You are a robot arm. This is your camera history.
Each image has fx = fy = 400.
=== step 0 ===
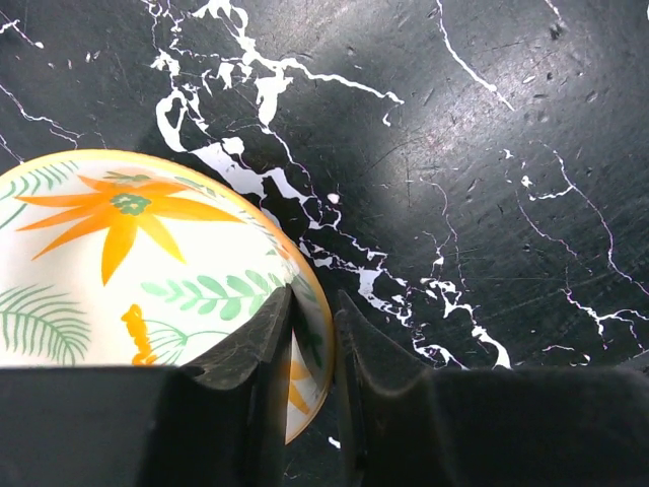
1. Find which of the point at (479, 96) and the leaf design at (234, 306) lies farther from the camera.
The leaf design at (234, 306)
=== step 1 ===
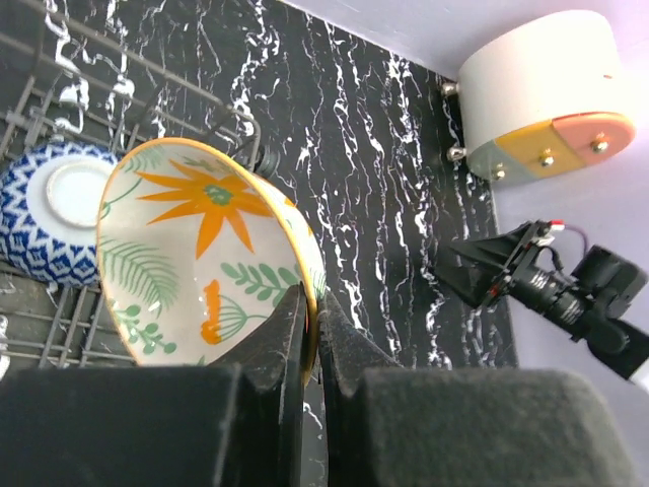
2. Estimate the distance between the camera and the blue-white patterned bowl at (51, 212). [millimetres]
About 266 mm
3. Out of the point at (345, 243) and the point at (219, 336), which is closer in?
The point at (219, 336)
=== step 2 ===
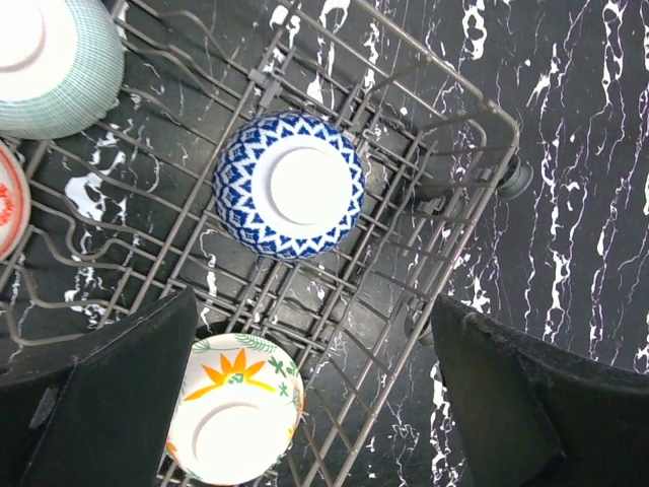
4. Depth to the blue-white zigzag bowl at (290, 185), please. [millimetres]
About 253 mm
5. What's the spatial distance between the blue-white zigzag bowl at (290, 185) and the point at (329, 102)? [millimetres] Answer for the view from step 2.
About 107 mm
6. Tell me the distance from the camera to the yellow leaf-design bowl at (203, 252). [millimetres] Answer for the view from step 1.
About 192 mm
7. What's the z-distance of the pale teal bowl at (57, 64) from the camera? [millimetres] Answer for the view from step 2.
About 222 mm
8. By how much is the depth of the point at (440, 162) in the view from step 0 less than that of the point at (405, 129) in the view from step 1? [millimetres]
488 mm
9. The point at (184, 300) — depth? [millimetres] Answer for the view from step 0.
About 166 mm
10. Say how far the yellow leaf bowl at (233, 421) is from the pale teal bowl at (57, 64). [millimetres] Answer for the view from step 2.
About 244 mm
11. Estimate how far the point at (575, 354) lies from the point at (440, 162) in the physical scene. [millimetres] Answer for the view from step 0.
About 112 mm
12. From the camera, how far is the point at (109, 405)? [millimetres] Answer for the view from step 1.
About 32 mm
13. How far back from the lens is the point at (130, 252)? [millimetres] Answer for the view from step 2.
About 297 mm
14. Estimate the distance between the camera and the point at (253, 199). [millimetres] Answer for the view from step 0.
About 159 mm
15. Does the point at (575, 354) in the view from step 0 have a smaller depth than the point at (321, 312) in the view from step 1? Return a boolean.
False
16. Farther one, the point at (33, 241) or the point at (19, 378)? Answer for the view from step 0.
The point at (33, 241)
